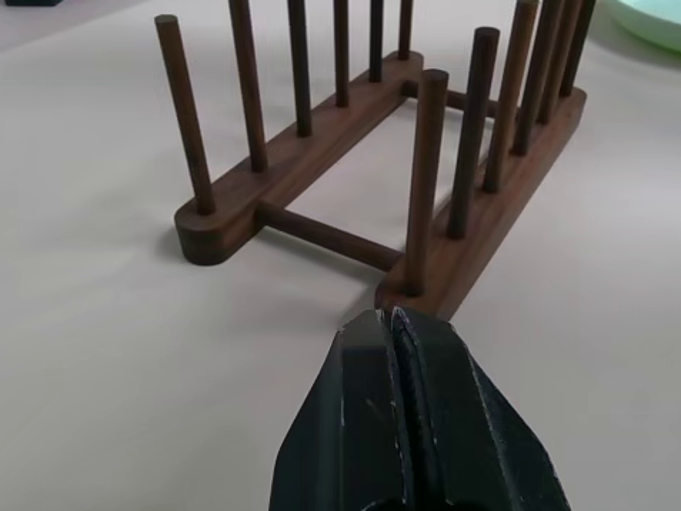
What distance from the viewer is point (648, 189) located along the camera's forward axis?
0.903 feet

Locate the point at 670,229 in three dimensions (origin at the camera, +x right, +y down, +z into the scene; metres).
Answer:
(0.145, -0.012, 0.251)

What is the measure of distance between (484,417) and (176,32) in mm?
172

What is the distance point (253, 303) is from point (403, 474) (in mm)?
164

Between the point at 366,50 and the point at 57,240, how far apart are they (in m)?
0.249

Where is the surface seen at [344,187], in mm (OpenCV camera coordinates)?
(2, -33, 282)

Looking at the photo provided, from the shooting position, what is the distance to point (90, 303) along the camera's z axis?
218mm

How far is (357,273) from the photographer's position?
0.232 m

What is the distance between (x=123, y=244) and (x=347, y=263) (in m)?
0.098

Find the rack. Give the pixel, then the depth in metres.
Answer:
(366, 176), 0.290 metres

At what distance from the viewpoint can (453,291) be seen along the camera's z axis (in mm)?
203

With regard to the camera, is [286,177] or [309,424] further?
[286,177]

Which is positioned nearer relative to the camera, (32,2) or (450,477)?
(450,477)

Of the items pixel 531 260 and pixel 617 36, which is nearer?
pixel 531 260

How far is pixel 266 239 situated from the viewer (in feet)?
0.822

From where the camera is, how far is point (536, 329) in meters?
0.207

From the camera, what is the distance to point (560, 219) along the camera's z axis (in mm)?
258

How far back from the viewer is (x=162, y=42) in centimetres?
19.3
